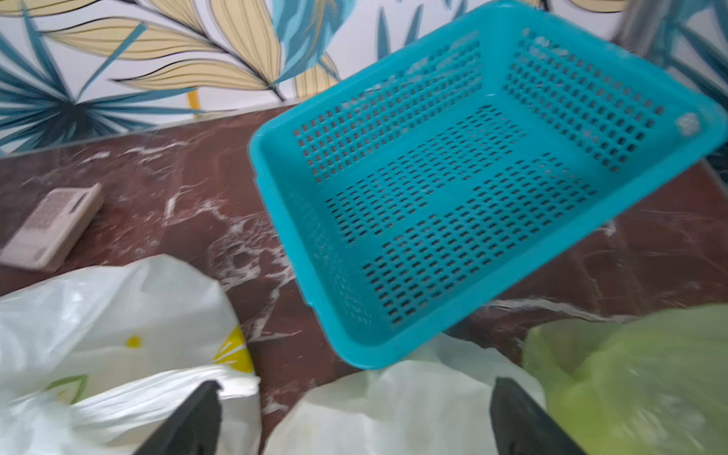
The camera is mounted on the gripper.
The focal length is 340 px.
How far into the scene is the spot at pixel (302, 51), counting from the camera? No need to be exact. Answer in a sentence. Answer: Judging by eye, the spot at pixel (302, 51) is 51 cm from the camera.
Distance of the spot at pixel (719, 27) relative to the spot at pixel (302, 51)? No need to be exact. Answer in a sentence. Answer: The actual distance between the spot at pixel (302, 51) and the spot at pixel (719, 27) is close to 51 cm.
depth of the spot at pixel (675, 185)
No need to be exact. Answer in a sentence. Answer: From the viewpoint of this photo, the spot at pixel (675, 185) is 36 cm away.
How far into the scene is the spot at pixel (447, 70), counting from the camera? No need to be exact. Answer in a sentence. Answer: Seen from the camera, the spot at pixel (447, 70) lies at a depth of 42 cm.
Say which is more distant from the camera: the spot at pixel (245, 87) or the spot at pixel (719, 27). Answer in a sentence. Answer: Between the spot at pixel (719, 27) and the spot at pixel (245, 87), the one that lies farther from the camera is the spot at pixel (245, 87).
Which has the larger depth value, the spot at pixel (657, 413) or the spot at pixel (563, 308)? Answer in a sentence. Answer: Comparing the spot at pixel (657, 413) with the spot at pixel (563, 308), the object at greater depth is the spot at pixel (563, 308).
What distance is there between the spot at pixel (563, 308) and the spot at pixel (675, 185)? No need to be exact. Answer in a sentence. Answer: The vector from the spot at pixel (563, 308) to the spot at pixel (675, 185) has a length of 18 cm.
